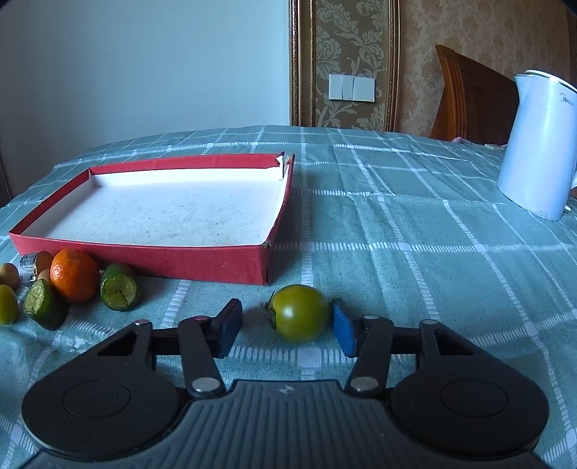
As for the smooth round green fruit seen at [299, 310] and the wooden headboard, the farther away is the wooden headboard.
